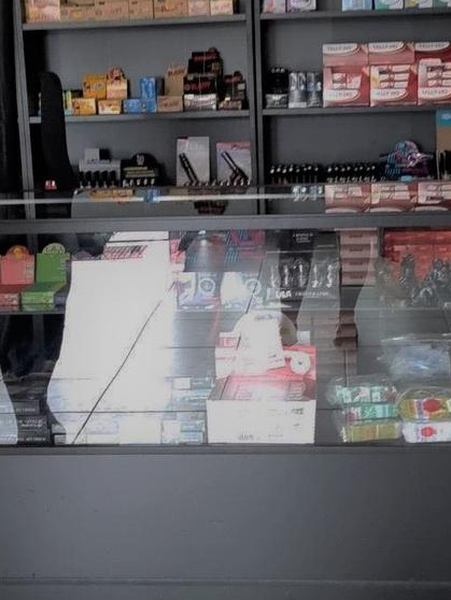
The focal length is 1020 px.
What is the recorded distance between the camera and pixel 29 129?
4.19 metres

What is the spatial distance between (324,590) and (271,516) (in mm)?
202

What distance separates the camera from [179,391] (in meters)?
2.35

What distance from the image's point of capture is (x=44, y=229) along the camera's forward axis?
2132mm

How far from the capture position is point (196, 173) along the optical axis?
441 centimetres

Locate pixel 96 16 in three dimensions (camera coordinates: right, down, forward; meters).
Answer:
(-0.52, -1.15, 4.09)

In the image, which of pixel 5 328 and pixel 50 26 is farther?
pixel 50 26

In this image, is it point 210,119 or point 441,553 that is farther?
point 210,119

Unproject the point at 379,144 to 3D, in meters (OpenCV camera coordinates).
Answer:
(0.67, -0.67, 4.44)

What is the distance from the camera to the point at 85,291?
7.56ft

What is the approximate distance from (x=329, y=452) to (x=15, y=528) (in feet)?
2.33

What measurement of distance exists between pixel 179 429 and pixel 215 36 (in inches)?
99.1

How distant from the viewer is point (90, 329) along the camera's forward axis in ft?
7.72

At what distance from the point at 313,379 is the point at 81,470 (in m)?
0.55

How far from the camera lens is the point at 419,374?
234 cm

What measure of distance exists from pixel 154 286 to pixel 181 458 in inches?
15.0

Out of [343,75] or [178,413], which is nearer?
[178,413]

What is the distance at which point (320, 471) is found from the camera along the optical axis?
221cm

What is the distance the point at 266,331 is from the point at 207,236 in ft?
0.94

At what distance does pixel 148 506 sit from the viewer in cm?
225

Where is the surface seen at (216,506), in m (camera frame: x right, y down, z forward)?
(-0.02, 0.45, 2.24)
